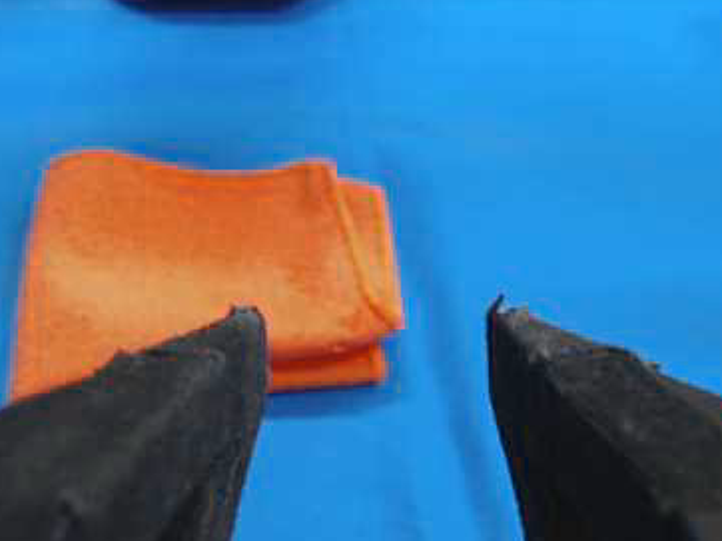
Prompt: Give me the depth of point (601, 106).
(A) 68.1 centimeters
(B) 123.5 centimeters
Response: (A) 68.1 centimeters

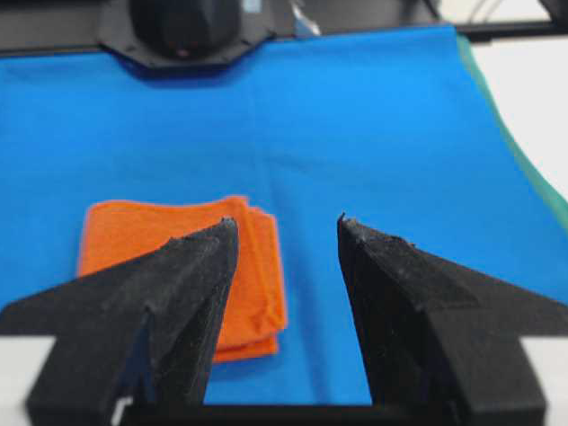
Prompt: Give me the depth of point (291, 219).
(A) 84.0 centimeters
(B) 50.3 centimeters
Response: (B) 50.3 centimeters

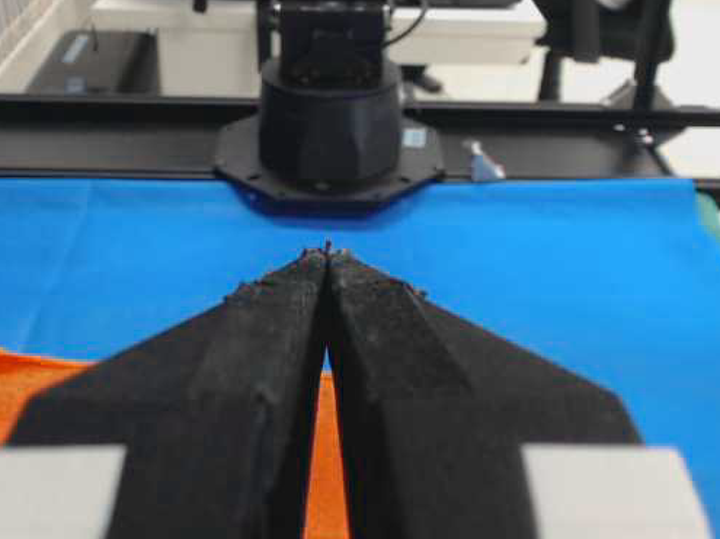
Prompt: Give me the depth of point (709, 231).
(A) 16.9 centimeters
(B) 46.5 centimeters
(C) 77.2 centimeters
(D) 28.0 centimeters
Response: (C) 77.2 centimeters

